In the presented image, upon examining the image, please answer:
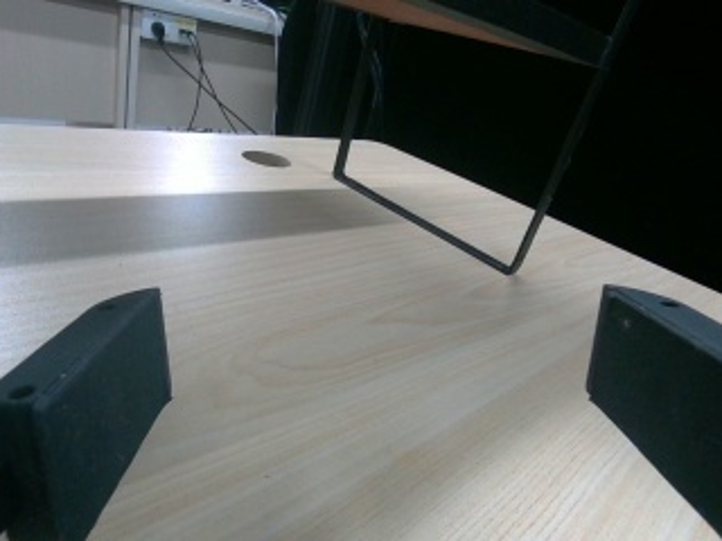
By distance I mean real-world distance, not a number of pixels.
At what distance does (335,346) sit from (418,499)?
3.71 inches

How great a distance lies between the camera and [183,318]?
242 millimetres

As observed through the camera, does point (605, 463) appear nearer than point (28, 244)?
Yes

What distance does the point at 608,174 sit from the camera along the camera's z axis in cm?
95.1

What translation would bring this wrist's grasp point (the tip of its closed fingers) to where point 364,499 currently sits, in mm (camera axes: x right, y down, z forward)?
(-3, 73, 58)

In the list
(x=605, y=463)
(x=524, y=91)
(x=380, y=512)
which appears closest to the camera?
(x=380, y=512)

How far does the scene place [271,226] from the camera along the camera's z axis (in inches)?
14.96

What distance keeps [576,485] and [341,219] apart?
0.932 feet

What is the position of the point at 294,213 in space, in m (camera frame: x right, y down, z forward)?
(-0.057, -0.049, 0.420)

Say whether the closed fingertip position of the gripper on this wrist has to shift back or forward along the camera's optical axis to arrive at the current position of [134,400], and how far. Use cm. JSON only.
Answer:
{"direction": "back", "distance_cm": 3.4}

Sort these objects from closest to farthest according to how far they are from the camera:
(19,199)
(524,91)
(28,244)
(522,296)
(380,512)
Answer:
(380,512)
(28,244)
(19,199)
(522,296)
(524,91)

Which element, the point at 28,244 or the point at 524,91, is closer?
the point at 28,244

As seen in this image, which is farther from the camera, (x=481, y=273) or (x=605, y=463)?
(x=481, y=273)

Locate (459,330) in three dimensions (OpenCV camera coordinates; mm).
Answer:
(60, 37, 303)

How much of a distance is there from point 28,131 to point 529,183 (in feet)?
2.962

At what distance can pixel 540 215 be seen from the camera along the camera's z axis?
410 mm

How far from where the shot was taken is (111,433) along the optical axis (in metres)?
0.072

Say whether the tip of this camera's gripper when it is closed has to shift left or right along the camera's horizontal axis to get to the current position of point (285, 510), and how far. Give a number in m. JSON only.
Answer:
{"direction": "left", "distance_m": 0.029}

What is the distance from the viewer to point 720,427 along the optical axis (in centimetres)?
7.4

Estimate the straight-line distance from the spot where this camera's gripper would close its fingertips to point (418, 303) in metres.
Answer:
0.212

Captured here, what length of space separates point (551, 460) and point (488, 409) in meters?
0.035

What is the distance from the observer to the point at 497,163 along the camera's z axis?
1.094 m

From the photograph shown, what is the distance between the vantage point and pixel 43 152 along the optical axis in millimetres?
407

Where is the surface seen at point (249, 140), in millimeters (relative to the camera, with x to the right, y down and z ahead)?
(-140, -163, 610)

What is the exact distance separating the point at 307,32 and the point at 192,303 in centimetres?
163.0

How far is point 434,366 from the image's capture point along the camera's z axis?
0.260 meters

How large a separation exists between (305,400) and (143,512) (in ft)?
0.263
